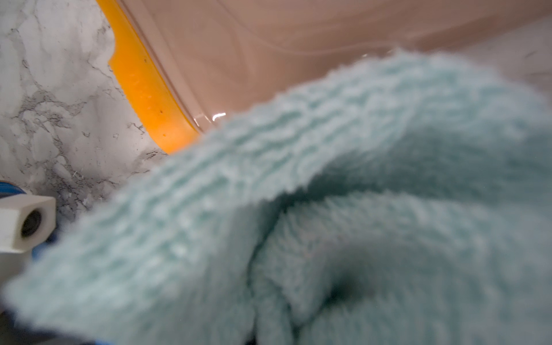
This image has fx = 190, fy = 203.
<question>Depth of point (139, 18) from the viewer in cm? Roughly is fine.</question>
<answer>around 10 cm</answer>
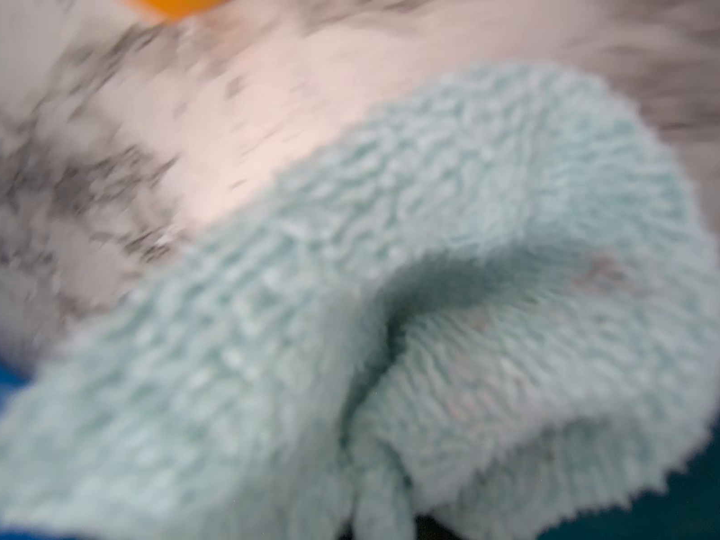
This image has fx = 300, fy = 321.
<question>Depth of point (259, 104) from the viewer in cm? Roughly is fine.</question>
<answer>around 13 cm</answer>
